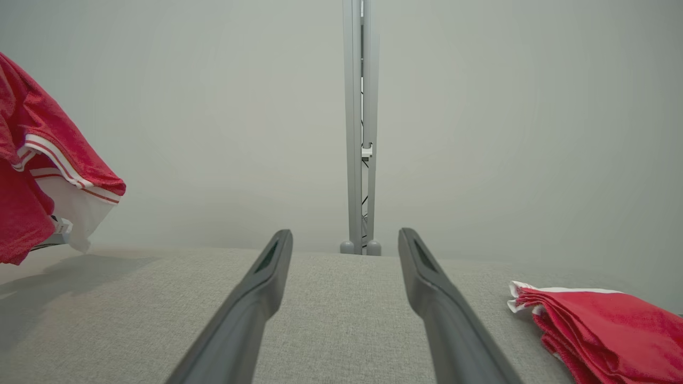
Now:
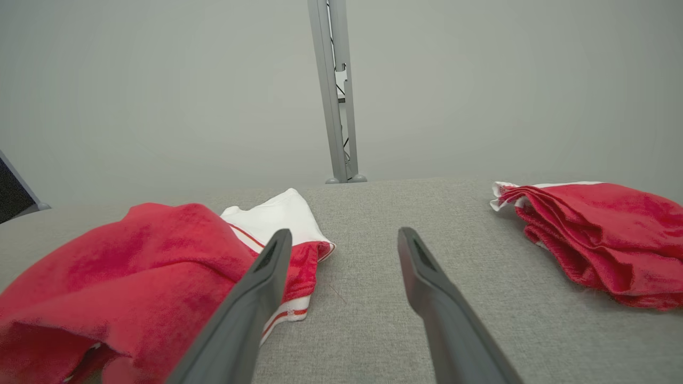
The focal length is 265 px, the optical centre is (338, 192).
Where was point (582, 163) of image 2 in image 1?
[598, 252]
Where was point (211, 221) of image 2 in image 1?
hidden
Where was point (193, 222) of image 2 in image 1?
hidden
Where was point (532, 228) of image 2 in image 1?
[549, 339]
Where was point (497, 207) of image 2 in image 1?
[514, 308]
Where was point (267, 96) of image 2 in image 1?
[295, 157]
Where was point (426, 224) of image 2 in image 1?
hidden
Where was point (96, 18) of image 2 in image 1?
[155, 73]
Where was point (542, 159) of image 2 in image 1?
[558, 244]
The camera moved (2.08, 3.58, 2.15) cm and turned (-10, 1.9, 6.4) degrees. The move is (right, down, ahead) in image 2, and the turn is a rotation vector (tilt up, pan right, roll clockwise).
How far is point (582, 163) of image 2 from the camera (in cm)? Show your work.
In image 1: (598, 252)
Lens distortion: too large to triangulate
Depth by eye ~ 61.6 cm
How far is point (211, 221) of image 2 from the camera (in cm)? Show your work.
In image 1: hidden, so can't triangulate
Depth by eye ~ 16.1 cm
